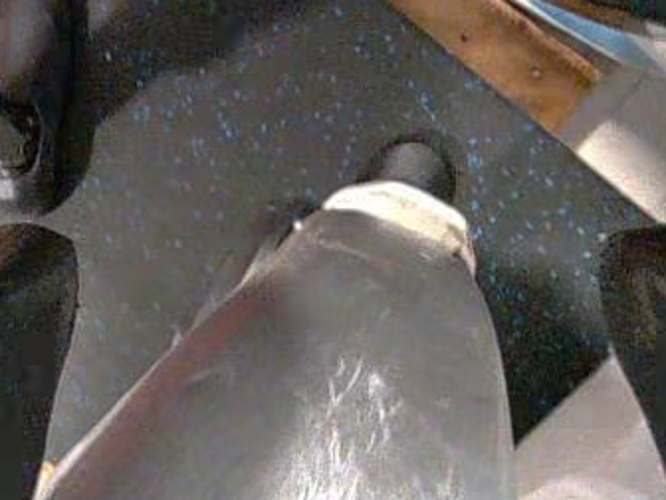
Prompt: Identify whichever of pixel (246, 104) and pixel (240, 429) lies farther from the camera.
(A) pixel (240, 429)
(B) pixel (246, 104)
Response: (B)

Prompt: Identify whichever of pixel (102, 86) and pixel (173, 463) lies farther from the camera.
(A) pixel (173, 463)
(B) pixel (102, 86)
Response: (B)

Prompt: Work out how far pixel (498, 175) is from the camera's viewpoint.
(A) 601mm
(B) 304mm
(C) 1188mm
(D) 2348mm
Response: (A)

